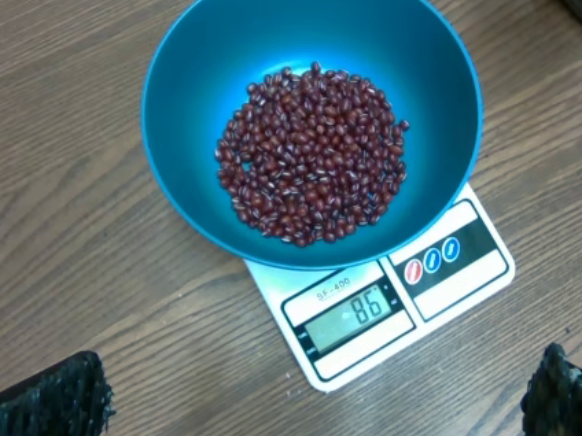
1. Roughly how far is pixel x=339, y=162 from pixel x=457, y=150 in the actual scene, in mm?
~67 mm
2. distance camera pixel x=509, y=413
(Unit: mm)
~271 mm
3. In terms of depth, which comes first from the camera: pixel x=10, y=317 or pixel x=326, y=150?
pixel x=326, y=150
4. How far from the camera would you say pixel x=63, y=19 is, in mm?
~362 mm
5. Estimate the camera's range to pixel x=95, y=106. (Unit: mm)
~340 mm
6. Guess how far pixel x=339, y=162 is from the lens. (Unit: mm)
~261 mm
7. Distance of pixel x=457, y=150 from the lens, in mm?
~229 mm
